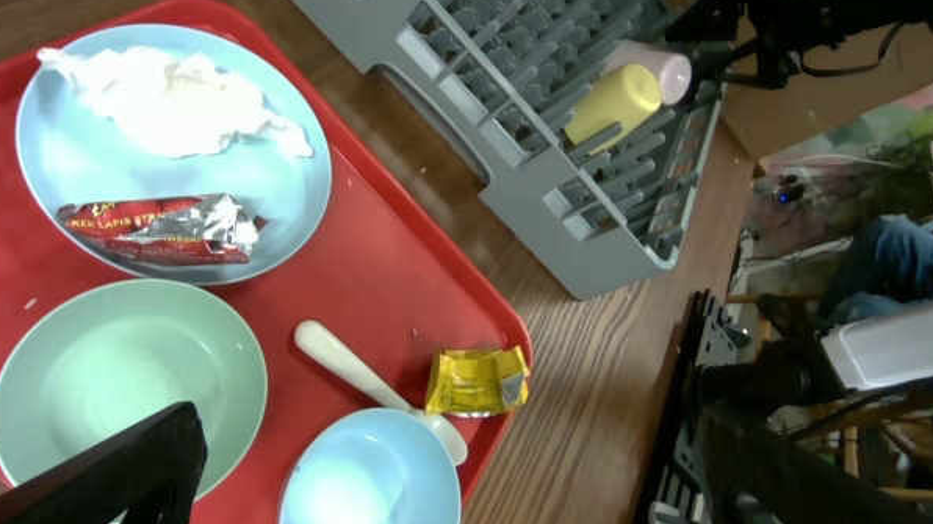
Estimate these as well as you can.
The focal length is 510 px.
Would the gripper need to travel left to come in line with the red wrapper located at (157, 222), which stays still?
Answer:
Yes.
To end up at the tissue located at (179, 99), should the yellow wrapper located at (476, 387) be nudged left or right?
Answer:
Left.
The spoon located at (362, 380) right or left of gripper?
Answer:
Left.
In this photo, which way must the tissue located at (179, 99) travel vertically to reach the red wrapper located at (157, 222): up or down?
Answer:
Down.
In image coordinates, must the spoon located at (362, 380) move up or down to reach the tissue located at (179, 99)?
Answer:
Up.
